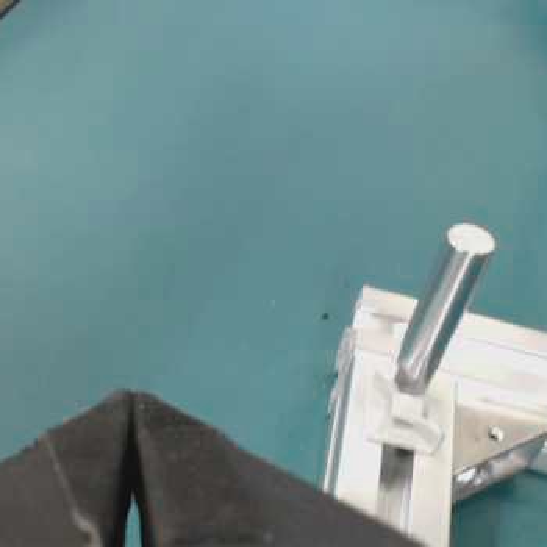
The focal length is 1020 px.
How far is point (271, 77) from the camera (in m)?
0.44
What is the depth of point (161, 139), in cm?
39.9
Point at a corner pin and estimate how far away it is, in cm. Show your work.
Location: (443, 313)
Edge pixels: (420, 299), (461, 318)
Size in the image = √((461 − 420)² + (318 − 299)²) = 45 px
True size ≈ 1.1 cm
Depth = focal length × true size ÷ size in the image = 1020 × 1.1 ÷ 45 = 24.9 cm
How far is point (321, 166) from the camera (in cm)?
40.1
